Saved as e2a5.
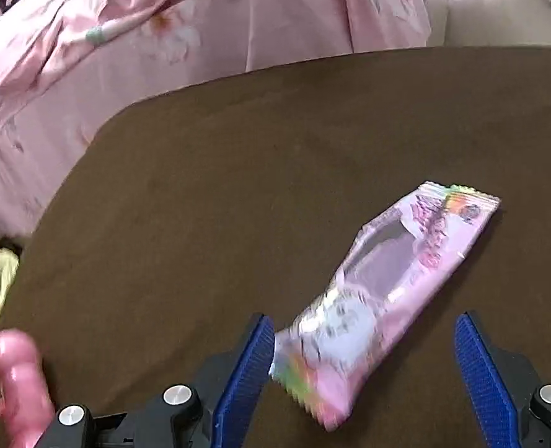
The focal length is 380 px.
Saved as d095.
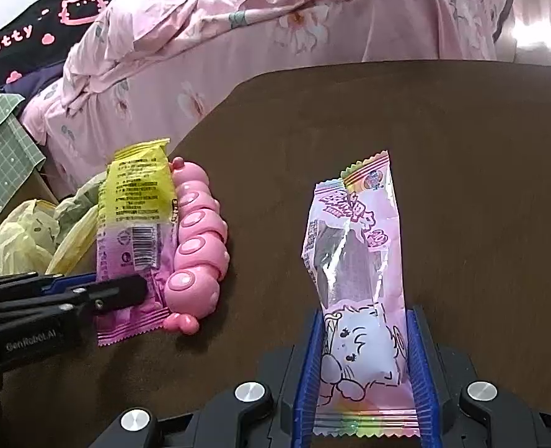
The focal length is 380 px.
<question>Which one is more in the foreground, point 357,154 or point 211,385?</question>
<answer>point 211,385</answer>
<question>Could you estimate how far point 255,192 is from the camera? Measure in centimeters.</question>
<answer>28</answer>
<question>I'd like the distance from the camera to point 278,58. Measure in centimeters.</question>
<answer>57</answer>
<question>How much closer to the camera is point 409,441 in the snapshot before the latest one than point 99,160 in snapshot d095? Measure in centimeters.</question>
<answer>112</answer>
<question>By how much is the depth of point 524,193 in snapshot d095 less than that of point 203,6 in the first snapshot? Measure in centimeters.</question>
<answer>14</answer>
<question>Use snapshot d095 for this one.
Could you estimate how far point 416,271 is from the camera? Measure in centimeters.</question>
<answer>18</answer>
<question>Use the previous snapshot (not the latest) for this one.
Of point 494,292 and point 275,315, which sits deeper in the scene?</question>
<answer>point 275,315</answer>
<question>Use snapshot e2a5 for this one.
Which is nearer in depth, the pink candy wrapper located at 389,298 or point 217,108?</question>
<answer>pink candy wrapper located at 389,298</answer>
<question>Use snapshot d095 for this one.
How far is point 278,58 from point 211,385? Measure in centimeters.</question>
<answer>52</answer>
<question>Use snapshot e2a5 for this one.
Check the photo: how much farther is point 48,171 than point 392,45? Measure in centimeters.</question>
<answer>39</answer>
